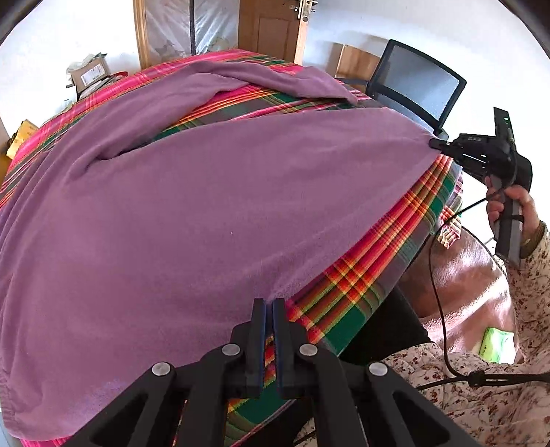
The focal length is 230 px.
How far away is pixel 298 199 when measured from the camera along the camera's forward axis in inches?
7.36

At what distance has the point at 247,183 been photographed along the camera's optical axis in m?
0.188

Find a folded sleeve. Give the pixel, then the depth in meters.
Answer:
(282, 82), 0.325 meters

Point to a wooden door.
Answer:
[274, 22]

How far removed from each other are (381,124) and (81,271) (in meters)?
0.410

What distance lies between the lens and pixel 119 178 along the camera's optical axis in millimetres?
172

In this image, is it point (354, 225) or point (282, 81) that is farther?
point (282, 81)

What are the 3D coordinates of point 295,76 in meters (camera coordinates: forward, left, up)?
(0.346, -0.038, 0.271)

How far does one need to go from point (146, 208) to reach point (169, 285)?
0.068 meters

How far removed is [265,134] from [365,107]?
216 millimetres

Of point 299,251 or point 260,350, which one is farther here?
point 299,251

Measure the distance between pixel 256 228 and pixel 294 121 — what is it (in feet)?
0.517

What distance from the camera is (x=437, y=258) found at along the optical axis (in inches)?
17.34

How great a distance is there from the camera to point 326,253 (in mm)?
164

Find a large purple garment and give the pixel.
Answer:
(184, 209)

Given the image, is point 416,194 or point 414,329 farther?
point 414,329

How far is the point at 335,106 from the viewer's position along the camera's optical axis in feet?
1.084

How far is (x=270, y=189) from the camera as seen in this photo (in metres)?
0.189

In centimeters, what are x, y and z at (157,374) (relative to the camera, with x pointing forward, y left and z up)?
(5.6, 4.1, -5.1)

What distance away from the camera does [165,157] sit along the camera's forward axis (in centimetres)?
19.0
